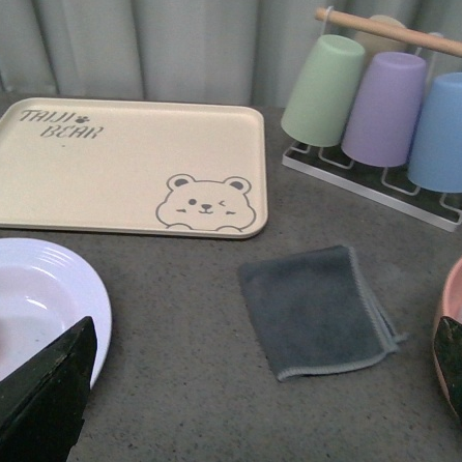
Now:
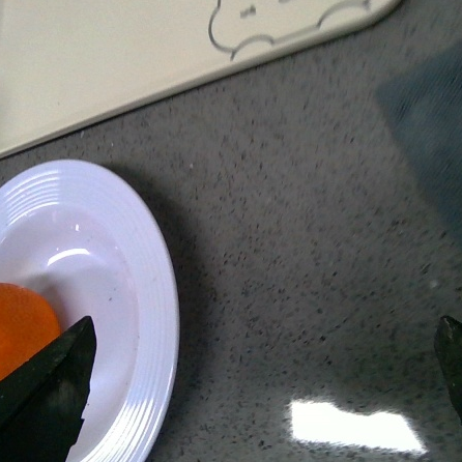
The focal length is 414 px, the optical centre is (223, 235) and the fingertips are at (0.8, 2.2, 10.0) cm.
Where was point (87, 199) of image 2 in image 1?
[53, 268]
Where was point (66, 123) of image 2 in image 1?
[34, 222]
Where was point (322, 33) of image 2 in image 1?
[217, 234]
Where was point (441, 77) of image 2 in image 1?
[267, 270]
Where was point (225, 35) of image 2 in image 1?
[165, 216]
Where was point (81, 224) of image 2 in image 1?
[35, 284]
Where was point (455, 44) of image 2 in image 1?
[274, 259]
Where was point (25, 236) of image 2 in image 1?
out of view
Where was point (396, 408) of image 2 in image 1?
[218, 424]
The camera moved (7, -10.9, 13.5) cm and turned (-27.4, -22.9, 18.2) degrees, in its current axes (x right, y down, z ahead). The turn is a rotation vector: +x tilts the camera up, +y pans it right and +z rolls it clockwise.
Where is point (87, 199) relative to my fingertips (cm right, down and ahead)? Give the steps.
Match in image 1: (53, 268)
Lens distortion: small
Without the rotation = (53, 268) rotated by (27.4, 22.9, -18.2) degrees = (209, 93)
Shift in x = 209 - 87 = 122 px
Pixels from centre = 209 - 223 = -14 px
Depth = (focal length * move right - pixels from centre * move ahead) / shift = (414 * 7 - (-14) * 13.5) / 122 = (2898 - (-189)) / 122 = 3087 / 122 = 25.3 cm
Right of the camera = (x - centre x) * depth / focal length = (87 - 223) * 25.3 / 414 = -8.3 cm
Down from the camera = (y - centre y) * depth / focal length = (199 - 235) * 25.3 / 414 = -2.2 cm
Offset = (right, down, depth) - fingertips = (-8.3, -2.2, 25.3) - (0.8, 2.2, 10.0) = (-9.1, -4.4, 15.3) cm
Between the fingers? no
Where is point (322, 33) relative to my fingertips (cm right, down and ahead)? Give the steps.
Match in image 1: (217, 234)
Lens distortion: small
Without the rotation = (217, 234) rotated by (27.4, 22.9, -18.2) degrees = (365, -18)
Shift in y = -18 - 33 = -51 px
Pixels from centre = -18 - 235 = -253 px
Depth = (focal length * move down - pixels from centre * move ahead) / shift = (414 * (-10.9) - (-253) * 13.5) / (-51) = (-4512.6 - (-3415.5)) / (-51) = -1097.1 / (-51) = 21.5 cm
Right of the camera = (x - centre x) * depth / focal length = (322 - 223) * 21.5 / 414 = 5.1 cm
Down from the camera = (y - centre y) * depth / focal length = (33 - 235) * 21.5 / 414 = -10.5 cm
Offset = (right, down, depth) - fingertips = (5.1, -10.5, 21.5) - (0.8, 2.2, 10.0) = (4.3, -12.7, 11.5) cm
Between the fingers? no
